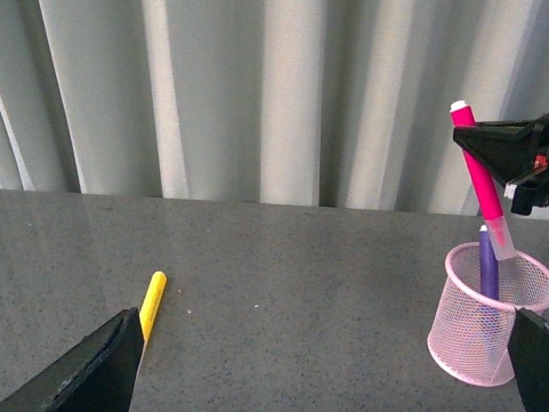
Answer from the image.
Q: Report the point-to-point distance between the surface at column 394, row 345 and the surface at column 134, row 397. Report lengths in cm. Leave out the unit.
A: 23.9
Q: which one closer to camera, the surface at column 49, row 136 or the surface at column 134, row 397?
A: surface at column 134, row 397
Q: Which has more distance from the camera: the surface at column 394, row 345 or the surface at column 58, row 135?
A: surface at column 58, row 135
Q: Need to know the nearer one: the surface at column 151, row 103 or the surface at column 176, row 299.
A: surface at column 176, row 299
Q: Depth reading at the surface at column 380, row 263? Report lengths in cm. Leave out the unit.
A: 54.9
